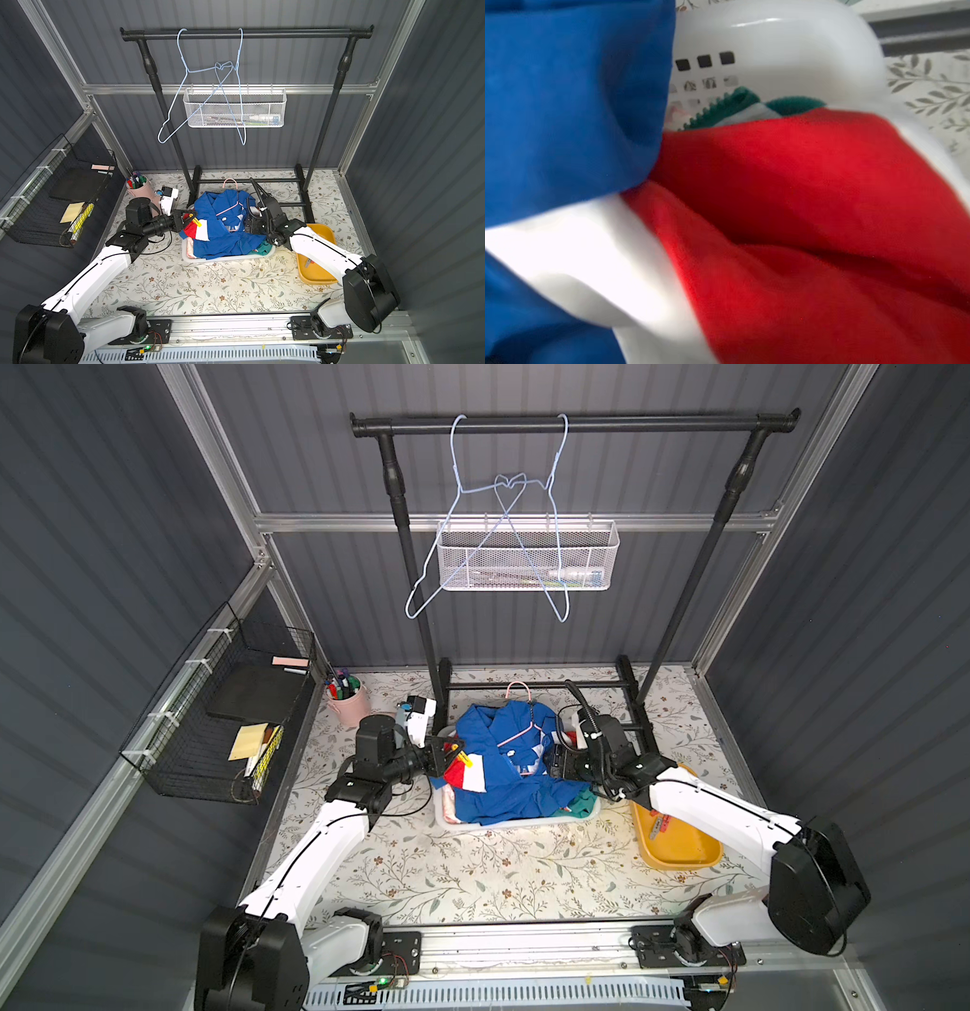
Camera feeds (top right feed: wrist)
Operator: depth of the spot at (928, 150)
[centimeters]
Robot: Looks like 9.6 centimeters.
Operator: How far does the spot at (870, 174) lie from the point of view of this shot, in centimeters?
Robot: I'd say 9.1 centimeters.
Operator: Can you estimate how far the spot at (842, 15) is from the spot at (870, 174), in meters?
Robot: That's roughly 0.071 meters.
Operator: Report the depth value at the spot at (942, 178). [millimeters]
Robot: That's 93 millimeters.
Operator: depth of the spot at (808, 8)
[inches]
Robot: I'd estimate 5.5 inches.
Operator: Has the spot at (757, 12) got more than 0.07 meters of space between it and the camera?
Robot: Yes.
